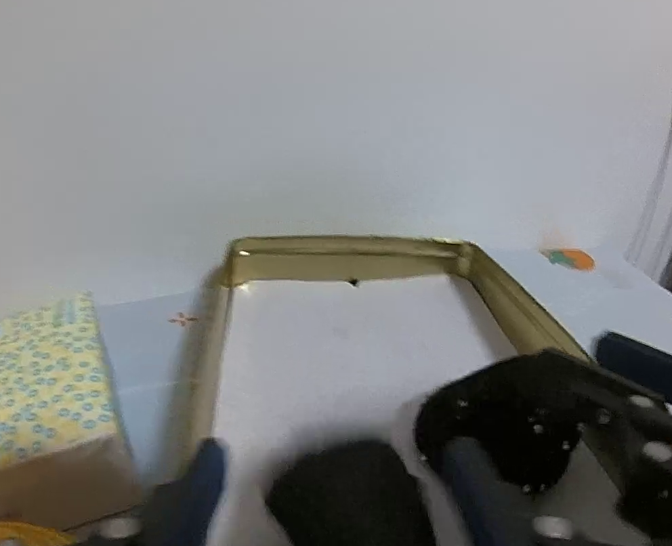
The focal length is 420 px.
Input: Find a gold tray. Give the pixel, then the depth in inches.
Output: (511, 301), 11.7 inches
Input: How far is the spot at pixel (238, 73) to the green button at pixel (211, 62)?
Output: not visible
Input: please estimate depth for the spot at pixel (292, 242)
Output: 13.8 inches
